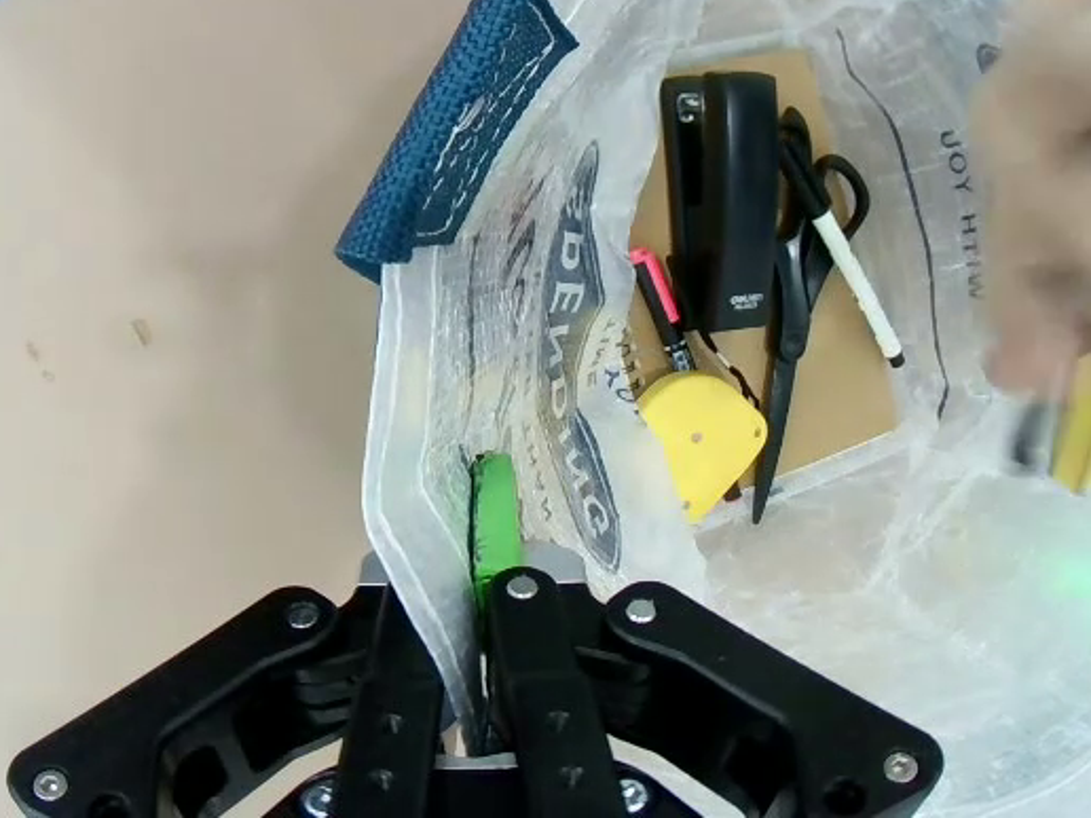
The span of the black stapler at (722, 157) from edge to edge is 4.5cm.
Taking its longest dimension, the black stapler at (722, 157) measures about 10.7cm.
